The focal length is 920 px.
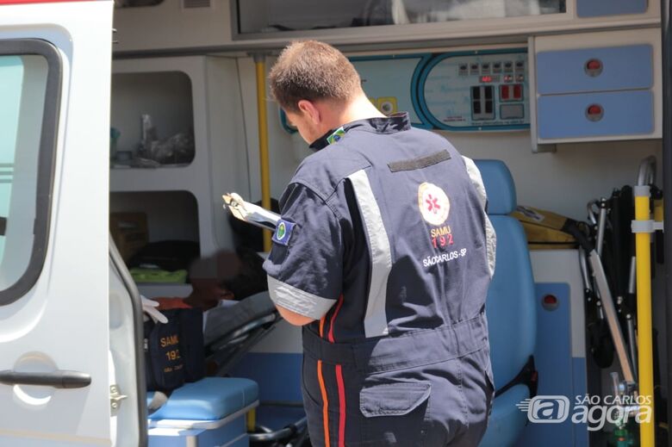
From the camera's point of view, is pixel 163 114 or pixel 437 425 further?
pixel 163 114

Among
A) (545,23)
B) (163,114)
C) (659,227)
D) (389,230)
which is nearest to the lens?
(389,230)

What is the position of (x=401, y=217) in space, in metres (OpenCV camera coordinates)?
(0.14, -0.01, 1.98)

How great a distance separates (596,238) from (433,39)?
1035 mm

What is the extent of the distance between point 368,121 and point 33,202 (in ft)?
2.50

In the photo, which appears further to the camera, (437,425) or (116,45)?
(116,45)

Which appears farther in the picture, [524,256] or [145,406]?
[524,256]

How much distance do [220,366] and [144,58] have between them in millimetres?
1429

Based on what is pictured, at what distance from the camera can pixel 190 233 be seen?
4.50m

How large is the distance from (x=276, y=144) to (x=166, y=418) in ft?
6.06

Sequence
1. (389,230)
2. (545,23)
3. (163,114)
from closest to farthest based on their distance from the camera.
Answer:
(389,230) < (545,23) < (163,114)

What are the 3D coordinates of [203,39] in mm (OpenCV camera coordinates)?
(-567, -790, 3939)

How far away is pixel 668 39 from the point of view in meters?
2.48

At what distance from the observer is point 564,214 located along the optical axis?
4047 mm

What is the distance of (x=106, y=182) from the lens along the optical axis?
1.93 m

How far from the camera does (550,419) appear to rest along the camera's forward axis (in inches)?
141

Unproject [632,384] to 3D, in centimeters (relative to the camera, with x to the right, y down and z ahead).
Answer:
(106, 58, 329)

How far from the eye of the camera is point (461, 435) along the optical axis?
2.05 metres

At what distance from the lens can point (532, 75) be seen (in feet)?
12.0

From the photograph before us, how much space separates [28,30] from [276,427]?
6.88ft

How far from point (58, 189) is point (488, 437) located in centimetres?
177

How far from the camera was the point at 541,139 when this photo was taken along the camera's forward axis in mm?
3656

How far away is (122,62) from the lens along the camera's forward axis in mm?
4047
